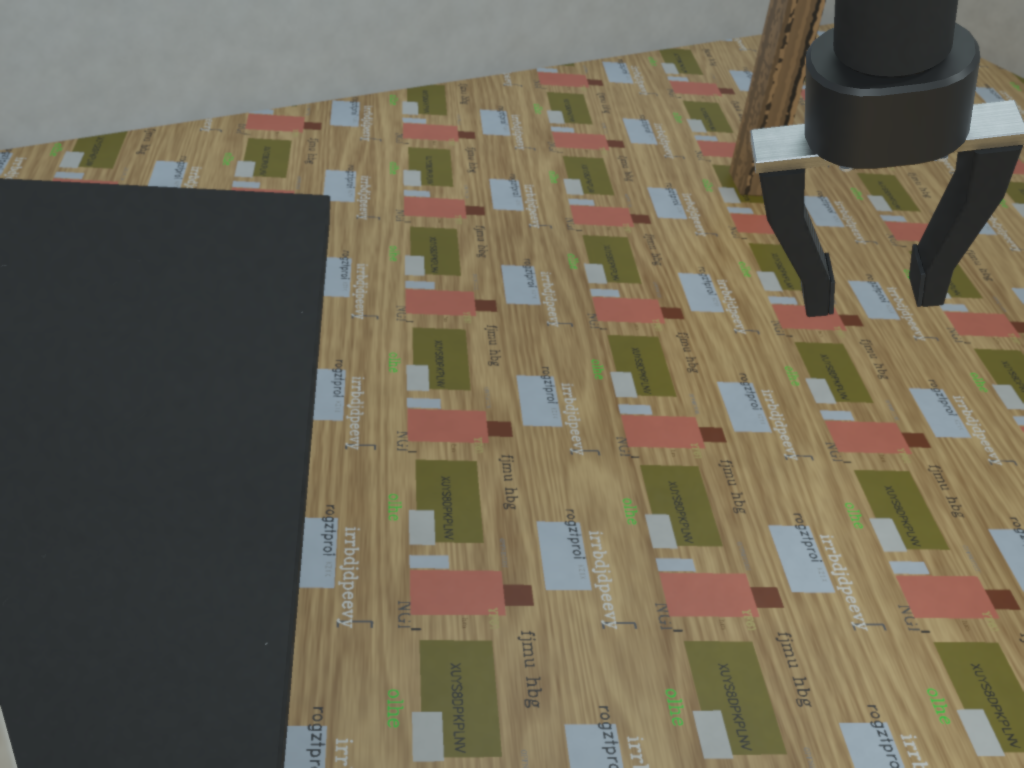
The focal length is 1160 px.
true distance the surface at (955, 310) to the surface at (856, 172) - 57 cm
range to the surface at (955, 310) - 228 cm
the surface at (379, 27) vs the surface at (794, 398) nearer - The surface at (794, 398)
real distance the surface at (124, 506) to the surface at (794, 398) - 151 cm
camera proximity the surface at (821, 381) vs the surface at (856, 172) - The surface at (821, 381)
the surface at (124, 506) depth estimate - 67 cm
